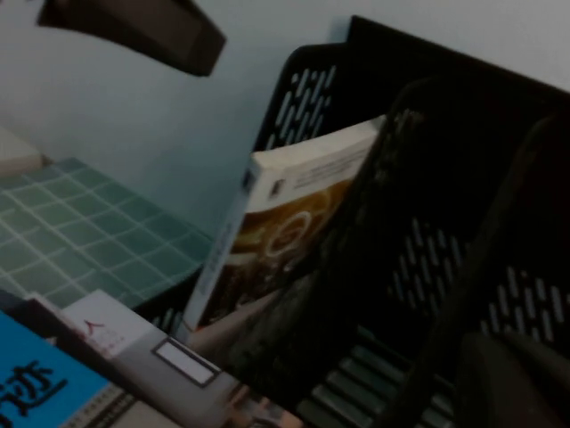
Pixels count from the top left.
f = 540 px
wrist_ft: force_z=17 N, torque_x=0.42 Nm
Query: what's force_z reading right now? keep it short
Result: 17 N
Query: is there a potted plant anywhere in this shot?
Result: No, no plant in view.
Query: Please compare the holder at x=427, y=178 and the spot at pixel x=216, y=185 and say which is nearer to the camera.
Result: The holder at x=427, y=178.
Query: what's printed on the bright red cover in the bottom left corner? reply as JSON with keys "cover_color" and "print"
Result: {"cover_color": "bright blue, not red", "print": "large dark handwritten-style characters"}
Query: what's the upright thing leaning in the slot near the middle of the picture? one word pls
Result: Book
